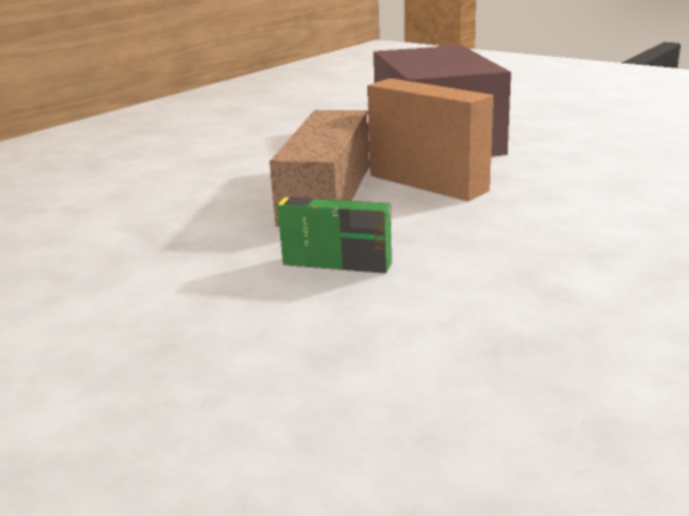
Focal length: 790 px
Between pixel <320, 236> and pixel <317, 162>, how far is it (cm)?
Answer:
~9.8 centimetres.
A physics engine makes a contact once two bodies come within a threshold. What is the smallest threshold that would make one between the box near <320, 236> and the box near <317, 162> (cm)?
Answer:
~6.5 centimetres.
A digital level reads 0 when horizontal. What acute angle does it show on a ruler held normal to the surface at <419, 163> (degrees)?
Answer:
~0°.
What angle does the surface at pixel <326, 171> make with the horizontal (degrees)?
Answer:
~89°.
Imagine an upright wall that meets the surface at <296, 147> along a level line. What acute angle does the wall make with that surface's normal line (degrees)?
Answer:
~0°.
